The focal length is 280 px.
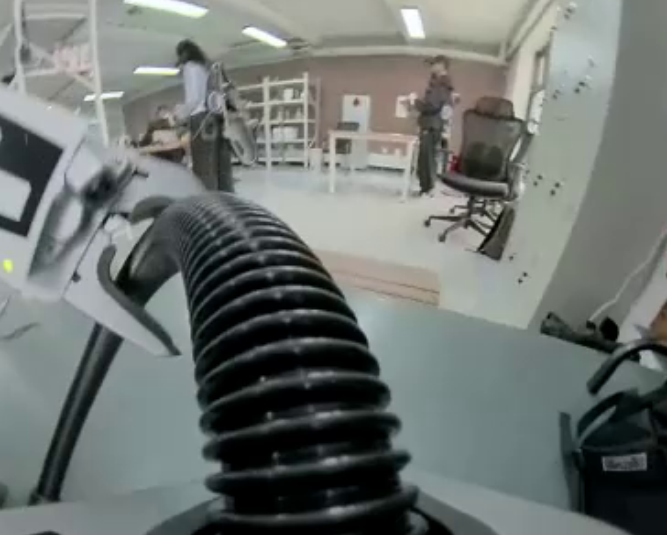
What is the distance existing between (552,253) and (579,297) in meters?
0.214

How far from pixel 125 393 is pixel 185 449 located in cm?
20.8

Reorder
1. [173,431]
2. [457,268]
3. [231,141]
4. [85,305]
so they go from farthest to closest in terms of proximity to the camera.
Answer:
[231,141] → [457,268] → [173,431] → [85,305]

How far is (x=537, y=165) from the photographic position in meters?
1.352

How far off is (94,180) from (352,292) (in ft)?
2.354

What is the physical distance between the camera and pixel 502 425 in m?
0.403

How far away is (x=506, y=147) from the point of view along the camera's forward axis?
7.078ft

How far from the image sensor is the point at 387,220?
2.633 metres

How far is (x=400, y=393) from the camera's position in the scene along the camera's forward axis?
0.477m

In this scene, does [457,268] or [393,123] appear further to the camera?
[393,123]

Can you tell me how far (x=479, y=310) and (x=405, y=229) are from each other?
122.0cm

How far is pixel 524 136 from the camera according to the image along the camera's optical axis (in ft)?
7.057

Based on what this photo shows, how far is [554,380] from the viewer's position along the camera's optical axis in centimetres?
49.8

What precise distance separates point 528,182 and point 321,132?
506.9 centimetres

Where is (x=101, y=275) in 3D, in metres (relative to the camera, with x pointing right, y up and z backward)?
(-0.153, 0.002, -0.155)

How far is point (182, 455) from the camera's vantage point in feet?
1.121

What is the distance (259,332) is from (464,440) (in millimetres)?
481

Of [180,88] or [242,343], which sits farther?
[180,88]

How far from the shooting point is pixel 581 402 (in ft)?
1.430

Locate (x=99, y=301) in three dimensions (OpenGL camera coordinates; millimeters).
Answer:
(-156, -15, -153)

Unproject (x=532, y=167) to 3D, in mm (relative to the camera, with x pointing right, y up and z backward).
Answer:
(1145, 632, -1444)

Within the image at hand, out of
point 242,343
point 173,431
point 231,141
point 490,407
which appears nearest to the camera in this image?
point 242,343

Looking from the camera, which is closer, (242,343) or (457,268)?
(242,343)
